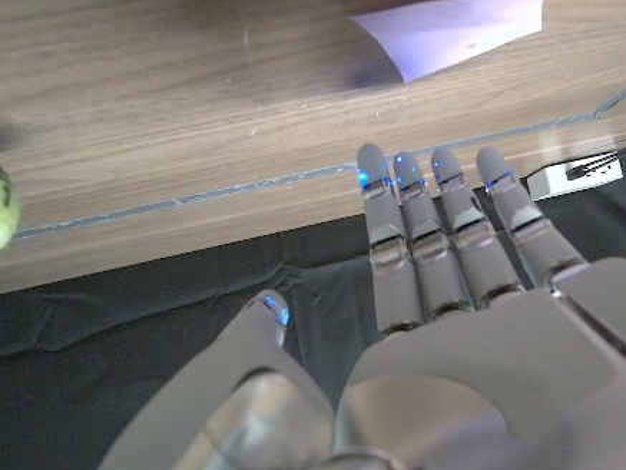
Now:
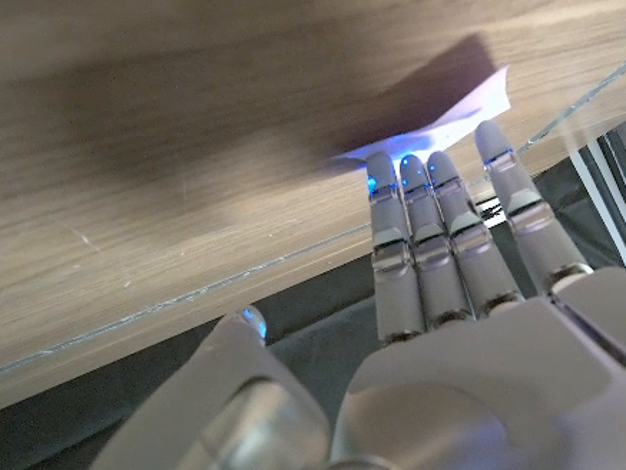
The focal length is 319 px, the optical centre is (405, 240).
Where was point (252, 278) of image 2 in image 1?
[347, 179]
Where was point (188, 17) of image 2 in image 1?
out of view
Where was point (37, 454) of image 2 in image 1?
[163, 303]
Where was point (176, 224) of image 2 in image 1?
[319, 49]
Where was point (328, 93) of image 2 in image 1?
out of view
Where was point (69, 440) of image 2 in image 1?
[184, 299]
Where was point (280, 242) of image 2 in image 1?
[386, 130]
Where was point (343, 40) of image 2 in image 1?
out of view
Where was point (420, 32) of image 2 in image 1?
out of view
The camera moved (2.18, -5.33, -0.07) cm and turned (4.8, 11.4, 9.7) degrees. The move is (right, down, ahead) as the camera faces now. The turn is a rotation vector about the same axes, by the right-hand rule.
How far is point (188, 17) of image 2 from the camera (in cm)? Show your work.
Match in image 1: out of view, so can't triangulate
Depth ≈ 6.4 cm
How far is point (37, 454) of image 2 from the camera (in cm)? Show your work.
Match in image 1: (163, 303)
Lens distortion: small, but non-square pixels can throw off triangulation
Depth ≈ 43.2 cm
